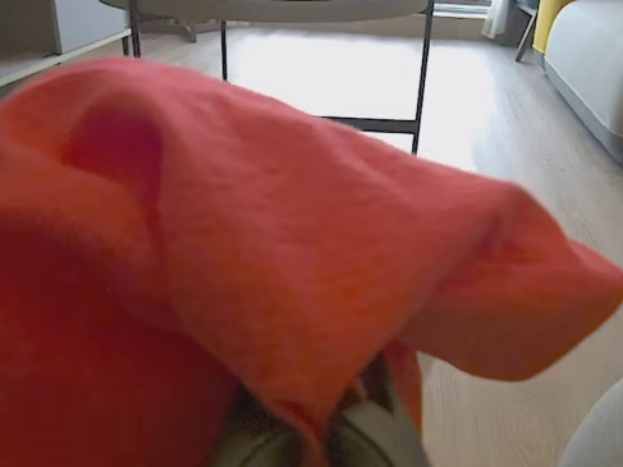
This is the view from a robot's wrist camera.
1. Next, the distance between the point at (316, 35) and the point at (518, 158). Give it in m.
1.89 m
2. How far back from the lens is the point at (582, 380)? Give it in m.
0.94 m
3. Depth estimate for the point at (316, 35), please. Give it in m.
3.37 m
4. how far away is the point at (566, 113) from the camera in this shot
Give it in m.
2.20 m
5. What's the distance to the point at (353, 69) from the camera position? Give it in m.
2.69 m
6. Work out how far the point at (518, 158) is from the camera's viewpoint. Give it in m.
1.78 m
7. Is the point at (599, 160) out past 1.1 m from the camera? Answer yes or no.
Yes
